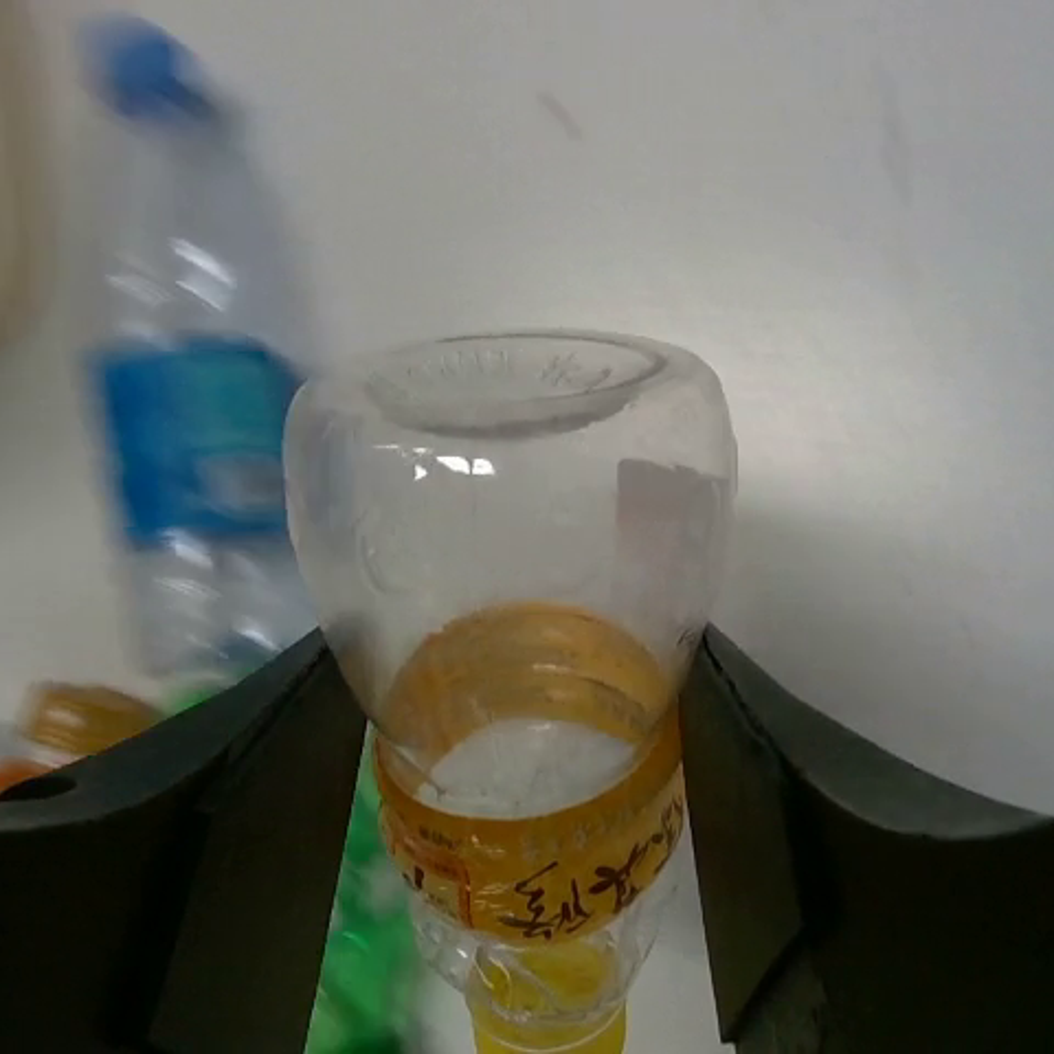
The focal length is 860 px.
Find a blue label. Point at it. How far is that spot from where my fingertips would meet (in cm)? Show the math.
Where the fingertips would meet: at (526, 636), depth ~ 14.9 cm
Blue label: at (194, 416), depth ~ 27.1 cm
Forward = object depth - fingertip depth = 27.1 - 14.9 = 12.2 cm
Right of the fingertips ~ -11.0 cm
Down from the fingertips ~ -5.6 cm
Straight-line distance = sqrt(forward**2 + right**2 + down**2) = sqrt(12.2**2 + (-11.0)**2 + (-5.6)**2) = 17.4 cm
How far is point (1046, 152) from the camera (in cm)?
24.7
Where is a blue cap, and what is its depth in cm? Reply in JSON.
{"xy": [146, 75], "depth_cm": 29.4}
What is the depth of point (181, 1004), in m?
0.077
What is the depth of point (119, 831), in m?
0.065
